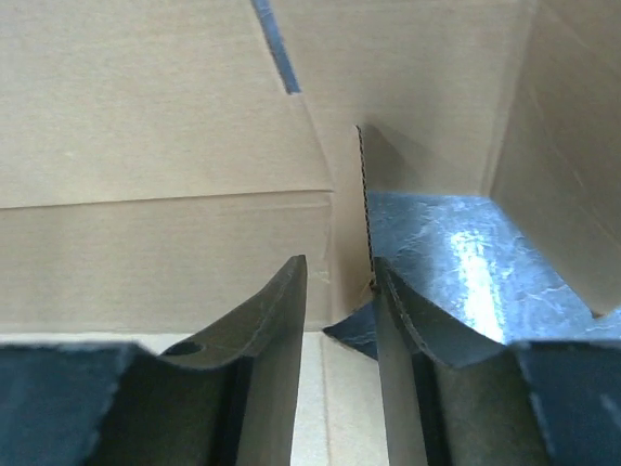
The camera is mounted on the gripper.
Is the gripper going to be short of the box at [141, 87] even after moving 1.4 cm in the direction it points? Write 1 for yes and 0 for no. 1
In which lateral direction, left or right, does the box at [141, 87] sit relative to the gripper? left
